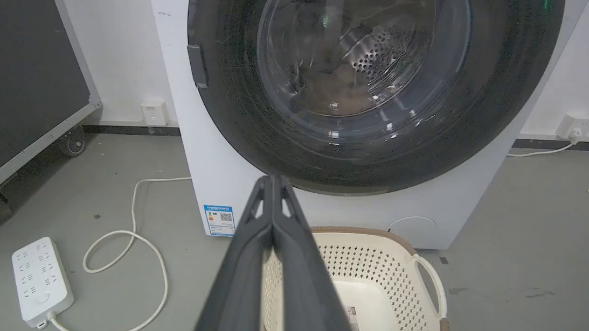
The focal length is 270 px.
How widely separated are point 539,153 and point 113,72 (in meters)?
1.746

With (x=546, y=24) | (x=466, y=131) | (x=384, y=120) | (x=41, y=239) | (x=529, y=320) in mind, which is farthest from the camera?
(x=41, y=239)

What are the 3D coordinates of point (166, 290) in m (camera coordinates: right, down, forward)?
(-0.296, 0.291, 0.581)

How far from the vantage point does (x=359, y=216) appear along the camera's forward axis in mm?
611

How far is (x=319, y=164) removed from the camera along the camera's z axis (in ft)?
1.592

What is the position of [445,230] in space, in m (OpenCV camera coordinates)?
(0.351, 0.153, 0.629)

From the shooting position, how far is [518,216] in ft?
2.671

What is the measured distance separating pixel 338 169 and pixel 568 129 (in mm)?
1154

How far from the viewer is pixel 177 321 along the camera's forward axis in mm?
534

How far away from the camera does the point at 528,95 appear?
1.254 feet

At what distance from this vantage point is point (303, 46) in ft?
1.433

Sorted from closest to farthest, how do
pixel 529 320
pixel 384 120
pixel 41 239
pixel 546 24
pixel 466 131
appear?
1. pixel 546 24
2. pixel 466 131
3. pixel 384 120
4. pixel 529 320
5. pixel 41 239

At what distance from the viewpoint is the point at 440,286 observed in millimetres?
438

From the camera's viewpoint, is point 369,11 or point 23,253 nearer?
point 369,11

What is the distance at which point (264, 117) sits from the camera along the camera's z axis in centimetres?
45.4

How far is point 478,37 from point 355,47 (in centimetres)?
16.9

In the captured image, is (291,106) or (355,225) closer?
(291,106)

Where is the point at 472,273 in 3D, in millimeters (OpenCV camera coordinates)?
(437, 265, 659)

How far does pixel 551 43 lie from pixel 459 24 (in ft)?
0.372

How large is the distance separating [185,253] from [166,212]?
0.179 meters

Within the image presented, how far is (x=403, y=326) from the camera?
0.516 metres

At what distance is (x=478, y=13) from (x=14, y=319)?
1.037 meters

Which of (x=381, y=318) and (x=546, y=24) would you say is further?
(x=381, y=318)
